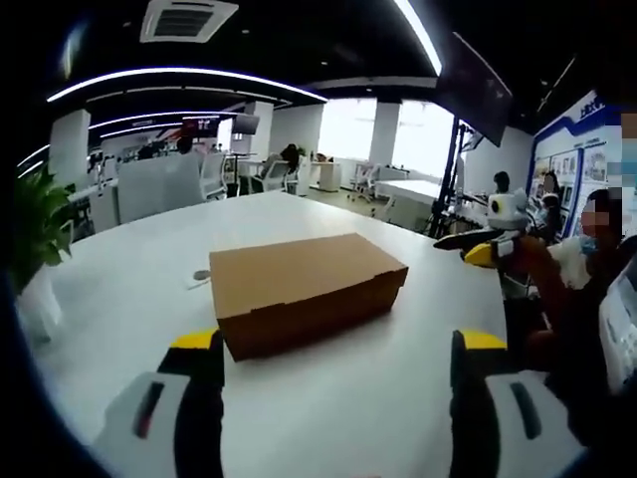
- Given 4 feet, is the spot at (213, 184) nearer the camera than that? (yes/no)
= No
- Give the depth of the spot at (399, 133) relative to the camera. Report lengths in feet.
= 14.1
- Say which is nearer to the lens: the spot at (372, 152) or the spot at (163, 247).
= spot at (163, 247)
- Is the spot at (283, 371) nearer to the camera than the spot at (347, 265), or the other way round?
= spot at (283, 371)
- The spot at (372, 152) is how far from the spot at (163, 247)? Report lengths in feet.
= 16.6
